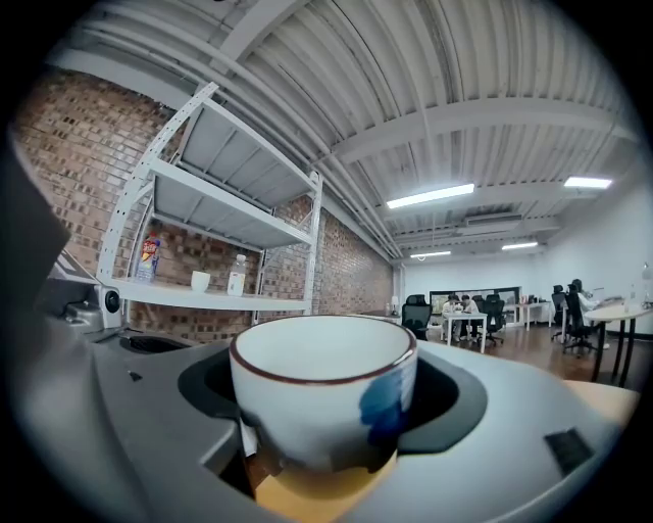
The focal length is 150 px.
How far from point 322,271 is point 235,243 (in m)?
1.168

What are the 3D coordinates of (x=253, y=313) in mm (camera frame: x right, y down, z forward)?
(-592, 427, 1157)

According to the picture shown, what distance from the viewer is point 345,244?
2.522 metres

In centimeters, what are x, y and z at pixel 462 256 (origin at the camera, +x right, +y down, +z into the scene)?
(359.4, -10.1, 328.8)

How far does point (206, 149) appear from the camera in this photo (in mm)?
649

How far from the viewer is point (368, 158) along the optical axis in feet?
5.798

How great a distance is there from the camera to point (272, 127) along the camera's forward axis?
3.804 feet

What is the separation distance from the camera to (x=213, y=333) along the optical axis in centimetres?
92.3

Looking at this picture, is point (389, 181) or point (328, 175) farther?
point (389, 181)

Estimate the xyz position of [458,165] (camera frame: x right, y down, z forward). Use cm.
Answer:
(182.1, -130.3, 153.2)

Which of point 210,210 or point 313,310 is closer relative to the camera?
point 210,210

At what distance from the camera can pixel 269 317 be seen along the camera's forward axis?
1324 millimetres

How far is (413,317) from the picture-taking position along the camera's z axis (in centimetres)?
189.5

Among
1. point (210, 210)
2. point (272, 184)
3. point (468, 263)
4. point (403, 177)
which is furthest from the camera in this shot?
point (468, 263)

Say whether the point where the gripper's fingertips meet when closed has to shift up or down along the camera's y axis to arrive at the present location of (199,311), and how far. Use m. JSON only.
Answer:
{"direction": "down", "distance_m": 0.296}

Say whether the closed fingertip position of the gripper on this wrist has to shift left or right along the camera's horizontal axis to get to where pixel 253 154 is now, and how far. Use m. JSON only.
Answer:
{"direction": "left", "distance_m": 0.406}

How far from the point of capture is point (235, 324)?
1067 millimetres

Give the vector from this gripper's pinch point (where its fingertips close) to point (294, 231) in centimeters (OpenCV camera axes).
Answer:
(-17.1, -21.7, 73.7)

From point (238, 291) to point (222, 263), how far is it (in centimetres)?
61.9

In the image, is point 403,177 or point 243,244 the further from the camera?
point 403,177

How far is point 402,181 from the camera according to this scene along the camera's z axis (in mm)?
2082

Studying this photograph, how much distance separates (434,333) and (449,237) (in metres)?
2.468

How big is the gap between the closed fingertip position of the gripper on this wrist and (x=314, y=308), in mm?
1789

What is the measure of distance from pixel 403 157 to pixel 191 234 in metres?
2.385

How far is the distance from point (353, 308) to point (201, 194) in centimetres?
260.6

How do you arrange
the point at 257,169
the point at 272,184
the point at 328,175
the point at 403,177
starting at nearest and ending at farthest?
the point at 257,169
the point at 272,184
the point at 328,175
the point at 403,177

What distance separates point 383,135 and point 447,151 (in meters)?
0.960
